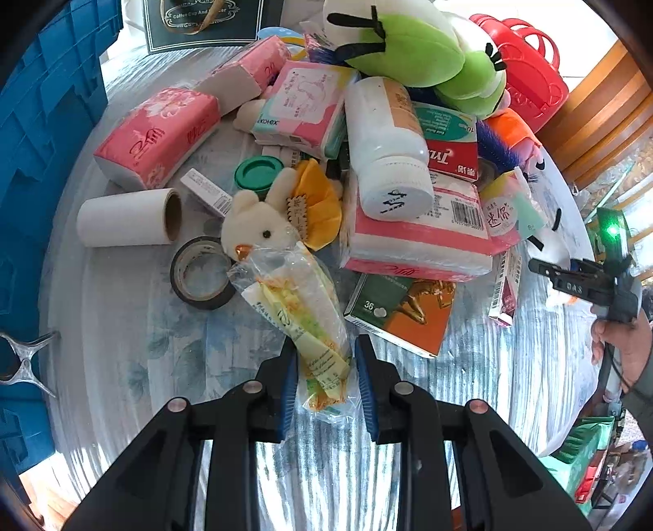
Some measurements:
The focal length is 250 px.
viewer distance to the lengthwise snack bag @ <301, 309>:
106 millimeters.
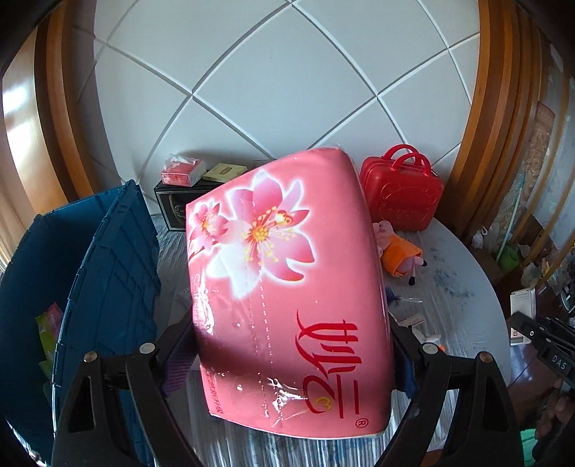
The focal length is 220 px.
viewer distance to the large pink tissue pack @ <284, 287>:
82 millimeters.
